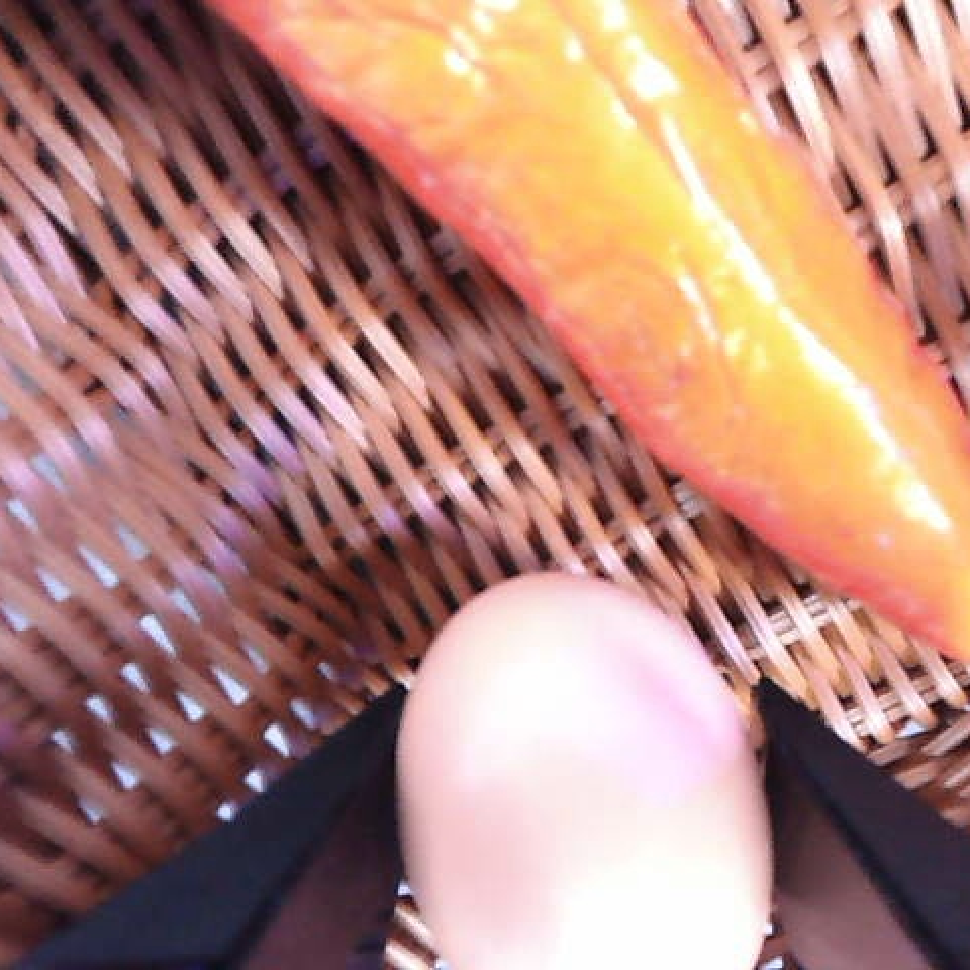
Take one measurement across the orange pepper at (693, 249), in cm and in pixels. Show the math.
Actual size: about 3.1 cm
Edge pixels: (580, 363), (795, 149)
Size in pixels = sqrt((795 - 580)^2 + (363 - 149)^2) = 303 px
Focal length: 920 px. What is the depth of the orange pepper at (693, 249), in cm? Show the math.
Distance from the camera = focal length * actual size / size in pixels = 920 * 3.1 / 303 = 9.4 cm
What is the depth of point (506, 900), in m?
0.089
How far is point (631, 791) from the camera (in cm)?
9.1
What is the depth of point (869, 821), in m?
0.087
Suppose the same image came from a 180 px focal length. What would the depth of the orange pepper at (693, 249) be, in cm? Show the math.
Distance from the camera = focal length * actual size / size in pixels = 180 * 3.1 / 303 = 1.8 cm
